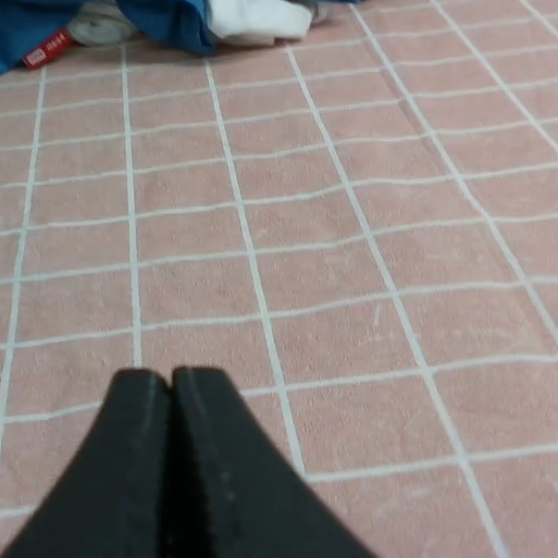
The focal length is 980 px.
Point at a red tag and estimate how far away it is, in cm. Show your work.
Position in the image: (61, 39)
Edges: (27, 67), (69, 34)
Size in pixels = √((69 - 27)² + (67 - 34)²) = 53 px
True size ≈ 3.2 cm
Distance = focal length · true size / size in pixels = 980 · 3.2 / 53 = 59.2 cm
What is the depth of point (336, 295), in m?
0.379
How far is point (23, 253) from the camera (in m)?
0.424
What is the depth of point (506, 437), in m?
0.313
